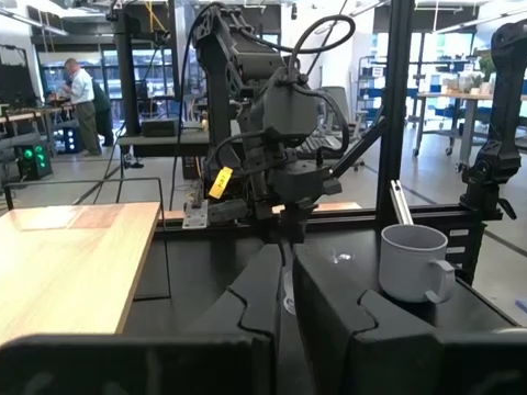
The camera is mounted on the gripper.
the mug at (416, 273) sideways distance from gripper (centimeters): 20.5 right
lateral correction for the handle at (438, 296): right
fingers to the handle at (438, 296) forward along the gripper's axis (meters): 0.294
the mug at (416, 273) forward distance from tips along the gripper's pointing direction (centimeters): 31.4
